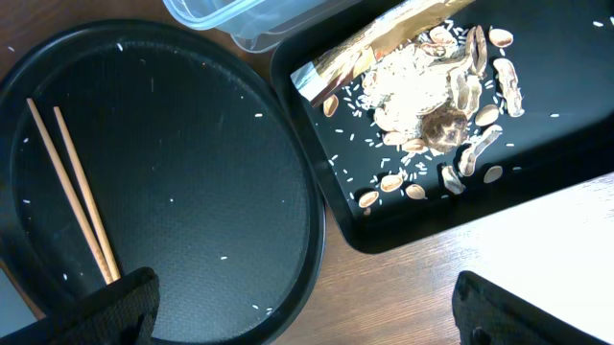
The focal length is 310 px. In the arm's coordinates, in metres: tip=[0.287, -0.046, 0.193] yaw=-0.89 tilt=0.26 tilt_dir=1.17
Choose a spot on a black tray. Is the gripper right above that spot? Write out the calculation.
Black tray: pixel (559, 54)
Spot straight below the gripper: (332, 168)
Offset right in the picture ≈ 0.177 m
Offset up in the picture ≈ 0.096 m
Picture right, in the arm's axes = (cos(yaw), sin(yaw)) = (cos(-0.89), sin(-0.89)) = (0.629, -0.777)
Picture up, in the arm's axes = (-sin(yaw), cos(yaw)) = (0.777, 0.629)
Move = offset right * picture right + offset up * picture up = 0.177 * (0.629, -0.777) + 0.096 * (0.777, 0.629) = (0.186, -0.077) m
Target = tip + move = (0.287, -0.046) + (0.186, -0.077) = (0.473, -0.123) m
Distance to move = sqrt(0.186^2 + (-0.077)^2) = 0.201 m
Lined up (within 0.02 m)? 0.201 >= 0.02, so no
